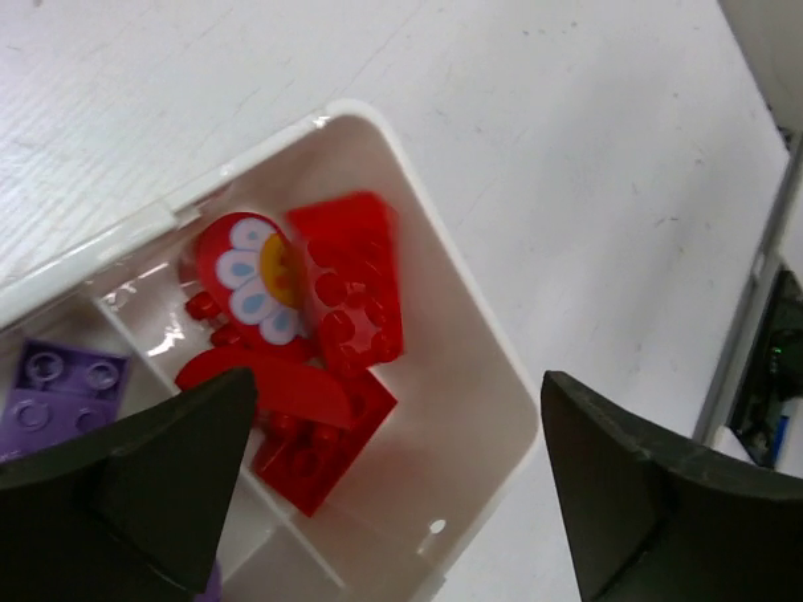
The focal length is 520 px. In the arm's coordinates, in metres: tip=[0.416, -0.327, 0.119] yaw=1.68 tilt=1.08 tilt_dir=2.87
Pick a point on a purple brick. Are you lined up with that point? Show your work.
Purple brick: at (66, 391)
Going straight down, the gripper lands at: (320, 377)
Error right in the picture ≈ -0.078 m
Error up in the picture ≈ -0.006 m
Picture right, in the arm's axes = (cos(yaw), sin(yaw)) = (cos(1.68), sin(1.68)) = (-0.109, 0.994)
Picture up, in the arm's axes = (-sin(yaw), cos(yaw)) = (-0.994, -0.109)
Move = error right × picture right + error up × picture up = -0.078 × (-0.109, 0.994) + (-0.006) × (-0.994, -0.109) = (0.014, -0.077) m
Goal = tip + move = (0.416, -0.327) + (0.014, -0.077) = (0.430, -0.404) m
Length of the move = √(0.014² + (-0.077)²) = 0.078 m
Lined up (within 0.02 m)? 0.078 ≥ 0.02, so no
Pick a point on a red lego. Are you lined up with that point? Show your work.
Red lego: at (346, 245)
Going straight down, the gripper lands at: (320, 377)
Error right in the picture ≈ 0.000 m
Error up in the picture ≈ 0.044 m
Picture right, in the arm's axes = (cos(yaw), sin(yaw)) = (cos(1.68), sin(1.68)) = (-0.109, 0.994)
Picture up, in the arm's axes = (-sin(yaw), cos(yaw)) = (-0.994, -0.109)
Move = error right × picture right + error up × picture up = 0.000 × (-0.109, 0.994) + 0.044 × (-0.994, -0.109) = (-0.044, -0.005) m
Goal = tip + move = (0.416, -0.327) + (-0.044, -0.005) = (0.372, -0.332) m
Length of the move = √((-0.044)² + (-0.005)²) = 0.044 m
Lined up (within 0.02 m)? 0.044 ≥ 0.02, so no
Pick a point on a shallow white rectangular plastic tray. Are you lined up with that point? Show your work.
Shallow white rectangular plastic tray: at (358, 569)
Going straight down, the gripper lands at: (320, 377)
Error right in the picture ≈ 0.011 m
Error up in the picture ≈ -0.070 m
Picture right, in the arm's axes = (cos(yaw), sin(yaw)) = (cos(1.68), sin(1.68)) = (-0.109, 0.994)
Picture up, in the arm's axes = (-sin(yaw), cos(yaw)) = (-0.994, -0.109)
Move = error right × picture right + error up × picture up = 0.011 × (-0.109, 0.994) + (-0.070) × (-0.994, -0.109) = (0.068, 0.019) m
Goal = tip + move = (0.416, -0.327) + (0.068, 0.019) = (0.484, -0.308) m
Length of the move = √(0.068² + 0.019²) = 0.071 m
Lined up (within 0.02 m)? 0.071 ≥ 0.02, so no
